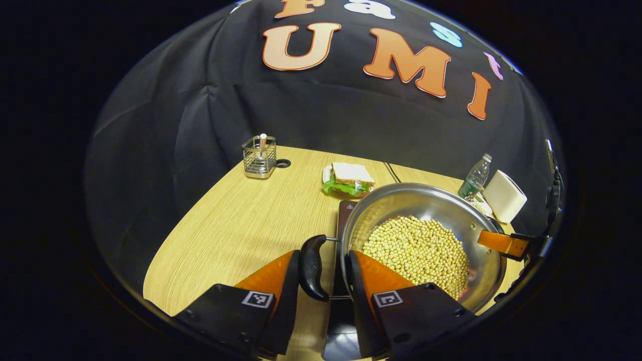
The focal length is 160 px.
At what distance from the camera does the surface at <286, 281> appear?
Along the camera's viewing axis, the surface at <286, 281> is 8.6cm out.
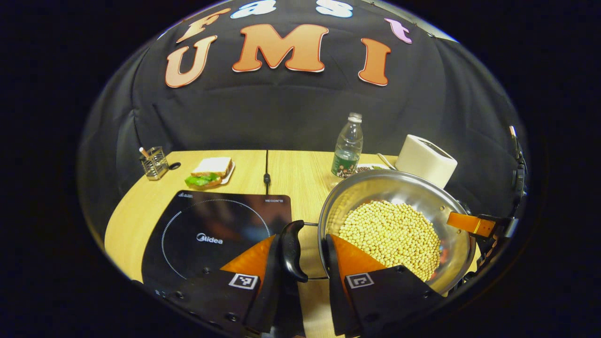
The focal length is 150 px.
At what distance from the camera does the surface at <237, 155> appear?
Along the camera's viewing axis, the surface at <237, 155> is 54.3cm out.
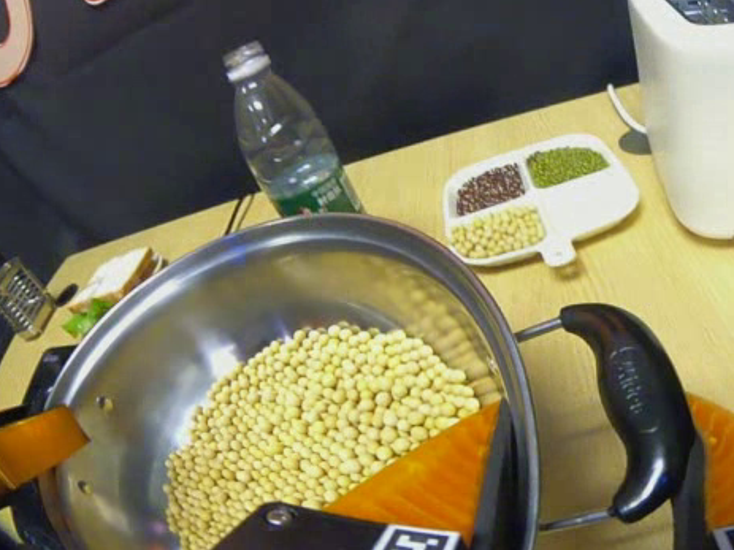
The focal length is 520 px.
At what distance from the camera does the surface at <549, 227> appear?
Along the camera's viewing axis, the surface at <549, 227> is 34.0cm out.
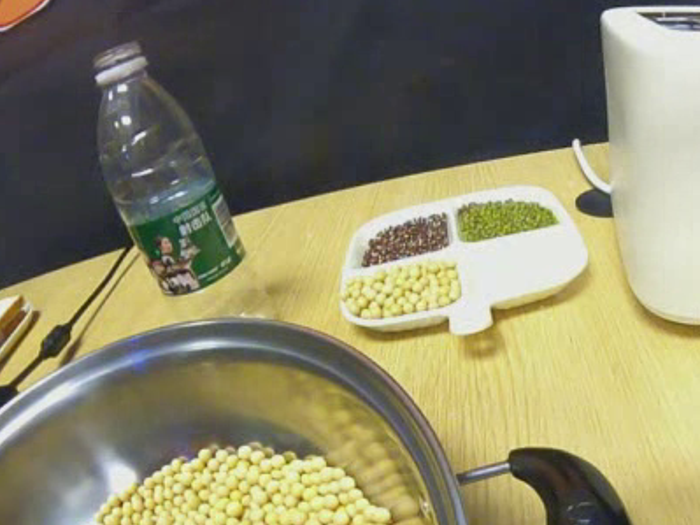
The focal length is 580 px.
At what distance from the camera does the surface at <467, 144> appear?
Along the camera's viewing axis, the surface at <467, 144> is 59.4cm out.
